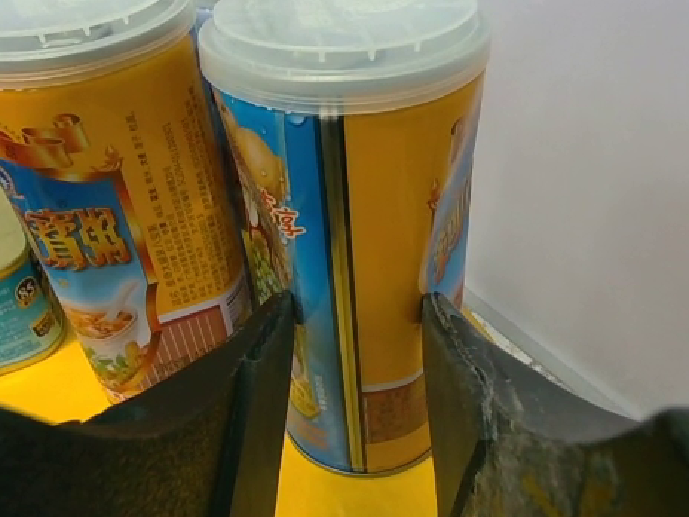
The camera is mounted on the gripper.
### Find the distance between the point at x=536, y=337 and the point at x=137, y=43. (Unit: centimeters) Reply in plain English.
The 3D distance between the point at x=536, y=337 and the point at x=137, y=43 comes to 62.6 cm.

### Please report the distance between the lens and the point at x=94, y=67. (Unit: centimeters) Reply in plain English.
The distance from the camera to the point at x=94, y=67 is 13.3 cm.

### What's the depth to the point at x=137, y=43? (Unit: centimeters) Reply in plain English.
From the lens, the point at x=137, y=43 is about 13.5 cm away.

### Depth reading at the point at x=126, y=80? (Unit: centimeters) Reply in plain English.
The distance between the lens and the point at x=126, y=80 is 13.8 cm.

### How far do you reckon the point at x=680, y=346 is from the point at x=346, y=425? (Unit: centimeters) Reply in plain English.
distance from the point at x=680, y=346 to the point at x=346, y=425 is roughly 45.6 cm

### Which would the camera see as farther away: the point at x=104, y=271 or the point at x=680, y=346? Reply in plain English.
Of the point at x=104, y=271 and the point at x=680, y=346, the more distant from the viewpoint is the point at x=680, y=346.

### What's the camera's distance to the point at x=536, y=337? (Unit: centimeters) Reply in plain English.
In this image, the depth of the point at x=536, y=337 is roughly 67.9 cm.

